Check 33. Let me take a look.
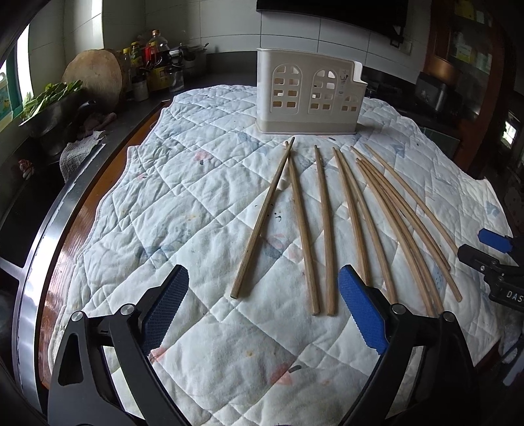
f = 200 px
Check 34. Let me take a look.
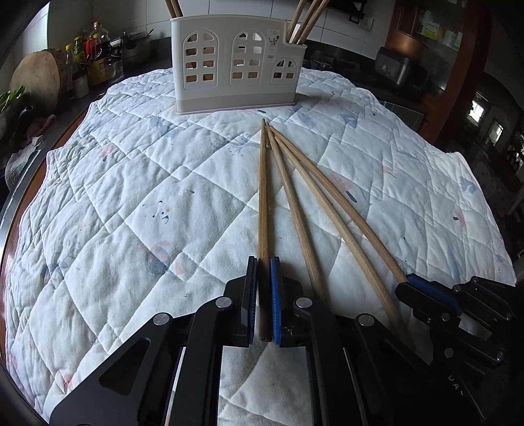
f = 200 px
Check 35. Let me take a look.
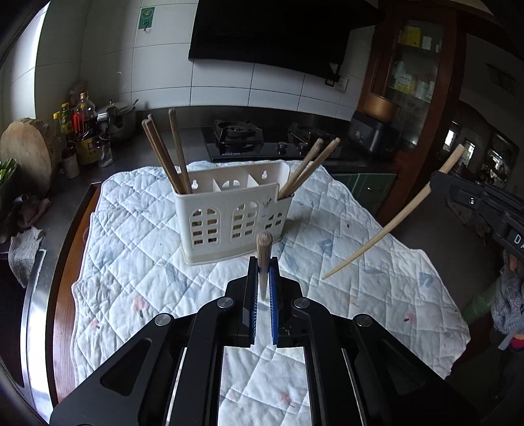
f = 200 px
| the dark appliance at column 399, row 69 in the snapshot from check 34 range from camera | 66.8 cm |
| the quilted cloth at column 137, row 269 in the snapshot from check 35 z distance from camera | 28.4 cm |
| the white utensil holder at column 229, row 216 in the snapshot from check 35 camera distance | 28.4 cm |
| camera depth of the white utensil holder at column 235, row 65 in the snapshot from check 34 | 21.1 cm |
